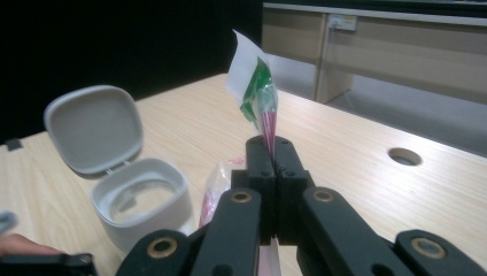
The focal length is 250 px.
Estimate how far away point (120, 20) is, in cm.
79.0
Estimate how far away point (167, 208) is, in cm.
20.3
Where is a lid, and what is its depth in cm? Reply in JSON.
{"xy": [92, 119], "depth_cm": 22.0}
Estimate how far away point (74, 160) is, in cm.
22.0
